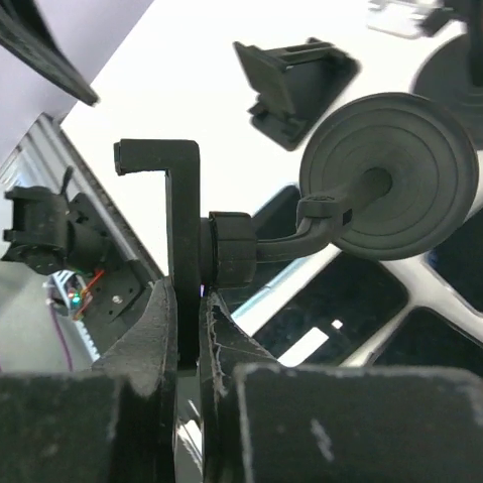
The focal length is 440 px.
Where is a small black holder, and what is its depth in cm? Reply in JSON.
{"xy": [294, 63], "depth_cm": 41.8}
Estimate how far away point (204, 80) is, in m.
0.565
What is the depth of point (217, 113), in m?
0.540
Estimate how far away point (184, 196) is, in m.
0.125
